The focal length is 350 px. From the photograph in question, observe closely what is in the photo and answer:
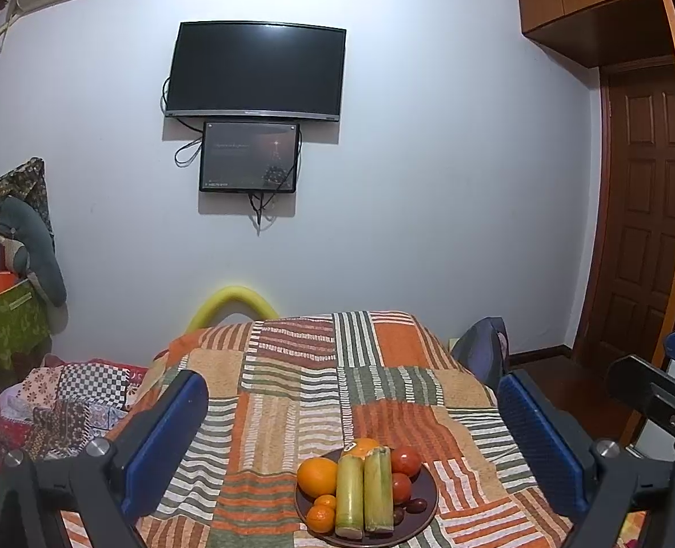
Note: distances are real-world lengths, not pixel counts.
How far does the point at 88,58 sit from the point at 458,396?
75.79 inches

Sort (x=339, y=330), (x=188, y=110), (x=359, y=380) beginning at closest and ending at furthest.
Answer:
(x=359, y=380) → (x=339, y=330) → (x=188, y=110)

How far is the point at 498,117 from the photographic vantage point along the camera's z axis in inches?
61.86

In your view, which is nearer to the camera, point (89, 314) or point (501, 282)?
point (89, 314)

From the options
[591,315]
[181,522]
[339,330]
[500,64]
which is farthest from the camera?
[591,315]

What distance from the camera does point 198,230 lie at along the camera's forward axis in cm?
140.3

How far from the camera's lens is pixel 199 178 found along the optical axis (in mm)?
1292

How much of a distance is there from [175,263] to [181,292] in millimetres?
130

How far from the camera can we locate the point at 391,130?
147.7 centimetres

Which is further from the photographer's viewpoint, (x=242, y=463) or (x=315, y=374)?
(x=315, y=374)

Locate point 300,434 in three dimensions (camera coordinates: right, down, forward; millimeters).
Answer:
(-65, 273, 553)

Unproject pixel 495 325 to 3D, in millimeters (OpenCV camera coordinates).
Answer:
(771, 254, 1591)

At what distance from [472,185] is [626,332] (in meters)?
1.313

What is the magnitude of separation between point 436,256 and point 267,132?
3.200 ft

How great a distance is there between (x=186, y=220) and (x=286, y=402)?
1.040 meters

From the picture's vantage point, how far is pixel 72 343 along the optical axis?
4.453 ft

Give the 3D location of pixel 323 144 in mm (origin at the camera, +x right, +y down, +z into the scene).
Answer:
(-65, -553, 1431)

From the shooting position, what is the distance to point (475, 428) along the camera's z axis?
553 mm

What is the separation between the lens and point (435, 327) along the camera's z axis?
1776mm

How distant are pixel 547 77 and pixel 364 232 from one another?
148.9 centimetres

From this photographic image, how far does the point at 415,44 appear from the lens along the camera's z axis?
1395 mm

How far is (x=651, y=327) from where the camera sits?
1.365 meters

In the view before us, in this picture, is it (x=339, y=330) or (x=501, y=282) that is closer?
(x=339, y=330)
